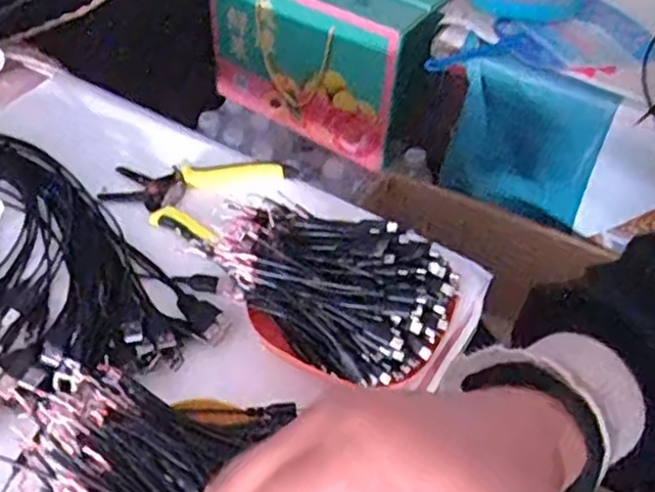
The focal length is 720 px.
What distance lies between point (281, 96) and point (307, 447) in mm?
913

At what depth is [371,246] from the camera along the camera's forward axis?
1.648ft

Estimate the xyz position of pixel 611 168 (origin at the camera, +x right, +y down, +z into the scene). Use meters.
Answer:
(0.291, -0.080, 0.748)

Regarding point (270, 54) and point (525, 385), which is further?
point (270, 54)

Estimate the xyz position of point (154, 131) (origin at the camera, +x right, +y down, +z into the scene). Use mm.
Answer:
(-165, -109, 678)

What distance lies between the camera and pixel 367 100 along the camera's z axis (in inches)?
38.98

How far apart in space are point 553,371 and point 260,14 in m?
0.845

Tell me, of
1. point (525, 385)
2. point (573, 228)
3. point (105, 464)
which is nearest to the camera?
point (525, 385)

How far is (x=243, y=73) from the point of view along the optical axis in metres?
1.107

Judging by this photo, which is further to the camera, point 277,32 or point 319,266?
point 277,32

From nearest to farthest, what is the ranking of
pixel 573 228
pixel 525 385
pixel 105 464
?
pixel 525 385, pixel 105 464, pixel 573 228

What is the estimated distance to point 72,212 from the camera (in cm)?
59.1

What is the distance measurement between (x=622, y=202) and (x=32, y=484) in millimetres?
630

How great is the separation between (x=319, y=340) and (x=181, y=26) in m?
0.764

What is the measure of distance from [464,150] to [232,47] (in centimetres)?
43.1

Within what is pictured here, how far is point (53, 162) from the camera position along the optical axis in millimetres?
644

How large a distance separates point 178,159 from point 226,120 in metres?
0.510

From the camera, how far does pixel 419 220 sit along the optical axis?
0.940m

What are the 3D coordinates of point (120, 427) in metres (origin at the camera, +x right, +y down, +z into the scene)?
(-0.120, 0.105, 0.417)

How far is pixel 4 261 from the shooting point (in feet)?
1.841

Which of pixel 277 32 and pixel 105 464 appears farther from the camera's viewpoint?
pixel 277 32

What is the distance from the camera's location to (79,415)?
1.390ft

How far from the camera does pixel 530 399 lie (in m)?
0.268
